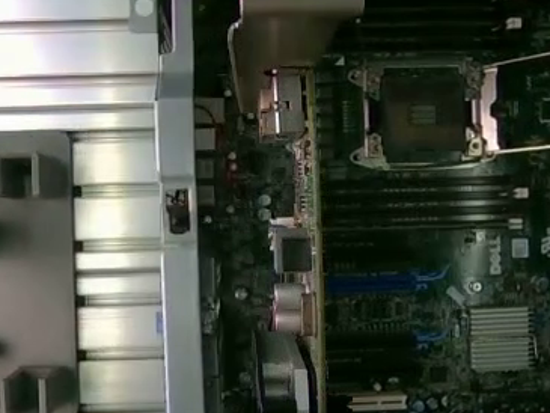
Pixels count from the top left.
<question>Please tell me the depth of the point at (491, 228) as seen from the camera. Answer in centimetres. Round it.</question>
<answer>42 cm</answer>
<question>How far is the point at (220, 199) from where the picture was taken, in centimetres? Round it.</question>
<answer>41 cm</answer>
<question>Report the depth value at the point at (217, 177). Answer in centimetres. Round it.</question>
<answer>41 cm</answer>
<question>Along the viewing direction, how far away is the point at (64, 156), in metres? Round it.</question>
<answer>0.42 m</answer>
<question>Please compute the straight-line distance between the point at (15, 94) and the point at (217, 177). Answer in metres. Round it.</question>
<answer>0.16 m</answer>
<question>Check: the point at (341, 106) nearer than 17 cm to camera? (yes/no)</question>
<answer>no</answer>
